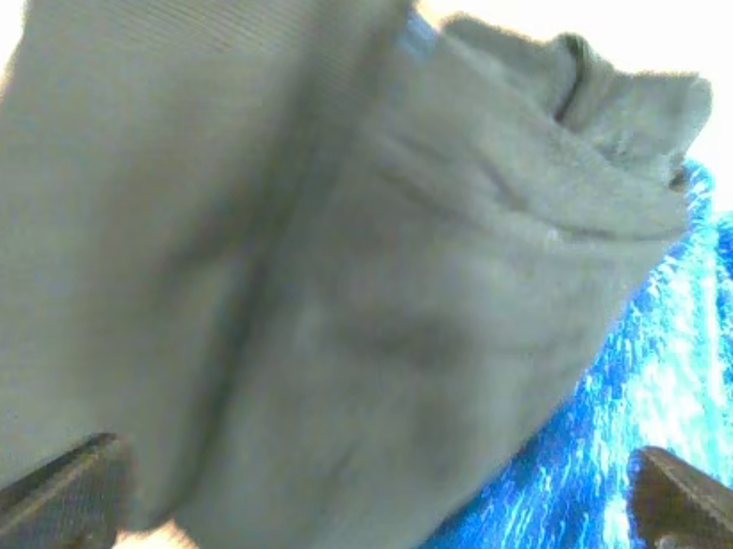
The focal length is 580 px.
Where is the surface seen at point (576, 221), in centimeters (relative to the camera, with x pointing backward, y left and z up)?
(-17.6, -6.5, 1.6)

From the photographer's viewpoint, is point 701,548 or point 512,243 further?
point 512,243

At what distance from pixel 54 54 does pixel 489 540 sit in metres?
0.188

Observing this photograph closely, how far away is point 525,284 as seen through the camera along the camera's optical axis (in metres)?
0.173

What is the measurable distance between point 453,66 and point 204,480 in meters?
0.151

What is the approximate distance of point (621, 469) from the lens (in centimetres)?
17.4

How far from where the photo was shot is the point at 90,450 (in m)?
0.086

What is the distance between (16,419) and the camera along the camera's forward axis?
0.164 m

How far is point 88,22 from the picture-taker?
144 mm

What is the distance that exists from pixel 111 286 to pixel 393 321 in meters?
0.081

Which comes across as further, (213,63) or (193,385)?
(193,385)

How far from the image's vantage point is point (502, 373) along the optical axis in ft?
0.572

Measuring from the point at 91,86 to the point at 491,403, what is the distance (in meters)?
0.141

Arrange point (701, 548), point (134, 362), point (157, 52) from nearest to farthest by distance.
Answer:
point (701, 548) < point (157, 52) < point (134, 362)

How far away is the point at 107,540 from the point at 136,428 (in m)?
0.085

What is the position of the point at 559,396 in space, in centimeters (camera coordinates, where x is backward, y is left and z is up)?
(-18.0, -6.0, -3.8)

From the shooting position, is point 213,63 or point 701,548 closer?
point 701,548

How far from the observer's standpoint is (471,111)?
0.175 meters

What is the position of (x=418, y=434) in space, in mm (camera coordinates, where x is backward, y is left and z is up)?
(-176, -16, -48)

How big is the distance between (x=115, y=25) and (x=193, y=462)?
0.126 m

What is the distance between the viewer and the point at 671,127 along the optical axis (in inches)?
7.65

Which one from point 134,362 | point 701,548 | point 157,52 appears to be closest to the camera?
point 701,548

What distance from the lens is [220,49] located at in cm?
14.9
